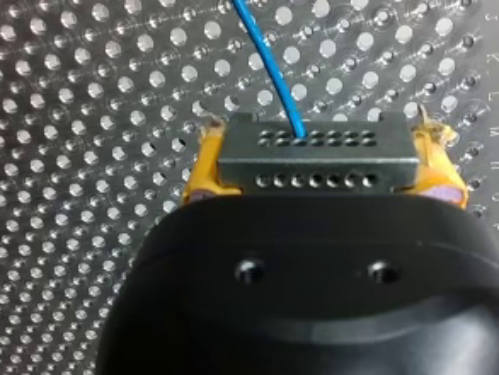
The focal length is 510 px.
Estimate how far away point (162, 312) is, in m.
0.08
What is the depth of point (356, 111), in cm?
28.9
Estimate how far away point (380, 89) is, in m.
0.28
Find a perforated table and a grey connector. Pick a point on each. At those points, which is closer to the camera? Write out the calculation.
Perforated table: pixel (67, 171), depth ≈ 33.5 cm
Grey connector: pixel (317, 149), depth ≈ 12.4 cm
Depths: 12.4 < 33.5
Closer: grey connector
